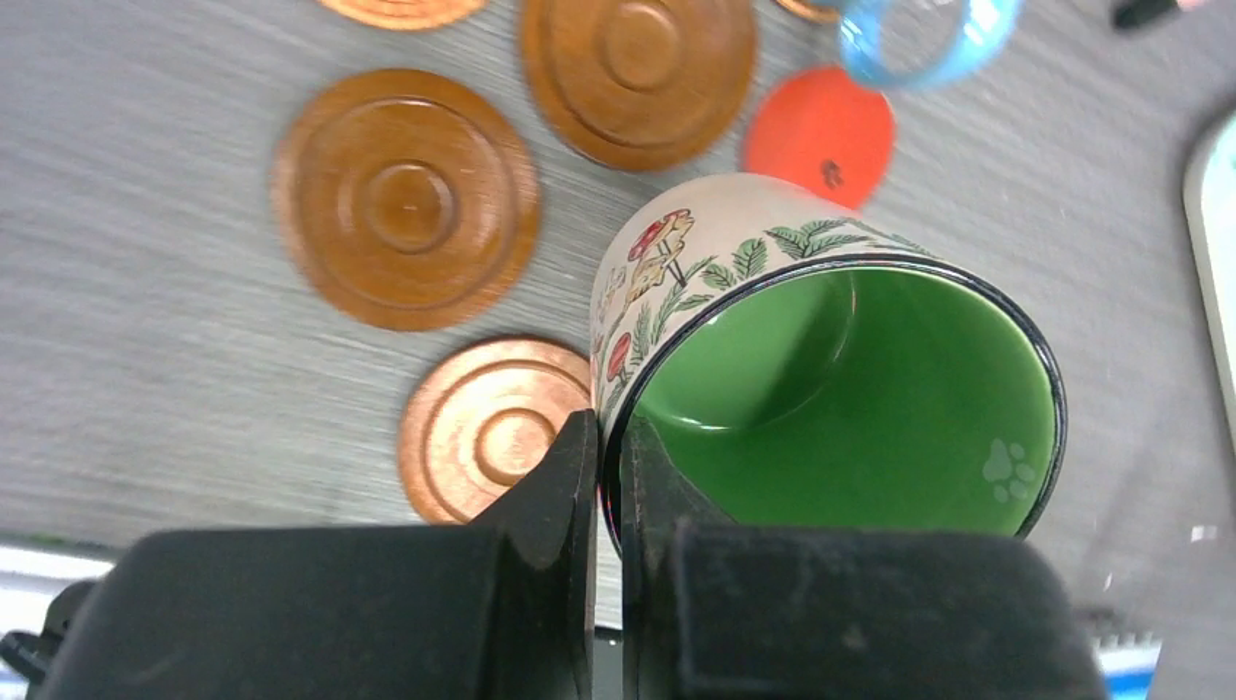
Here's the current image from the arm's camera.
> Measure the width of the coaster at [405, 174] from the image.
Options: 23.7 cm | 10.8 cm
10.8 cm
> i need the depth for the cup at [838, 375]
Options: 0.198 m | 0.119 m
0.198 m
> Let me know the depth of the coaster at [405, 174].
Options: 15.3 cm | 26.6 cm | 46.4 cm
26.6 cm
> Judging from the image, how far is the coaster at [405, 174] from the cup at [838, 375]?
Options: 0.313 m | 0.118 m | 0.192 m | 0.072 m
0.192 m
